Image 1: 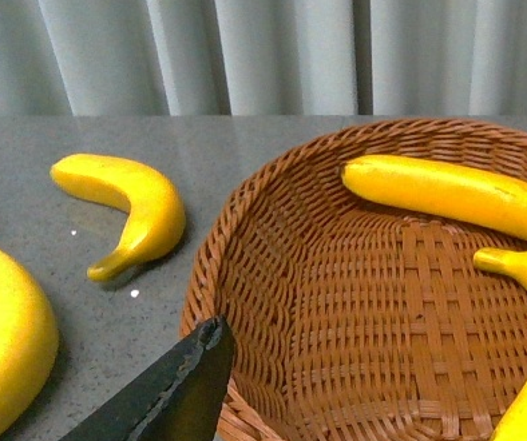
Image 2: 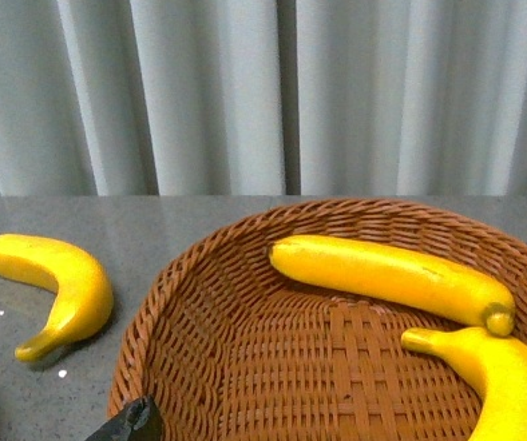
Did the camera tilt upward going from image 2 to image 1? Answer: No
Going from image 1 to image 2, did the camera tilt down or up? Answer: Up
